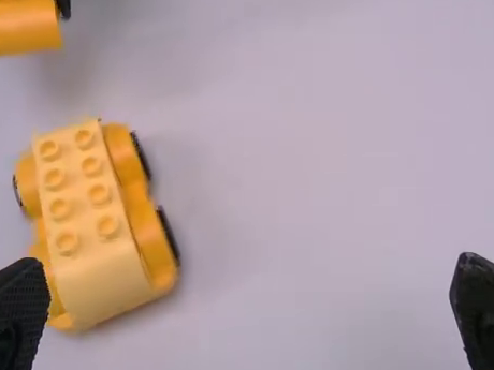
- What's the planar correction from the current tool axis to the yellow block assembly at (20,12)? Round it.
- Approximately 11 centimetres to the left and 3 centimetres up.
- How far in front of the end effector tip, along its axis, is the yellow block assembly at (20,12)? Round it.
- Approx. 13 centimetres.
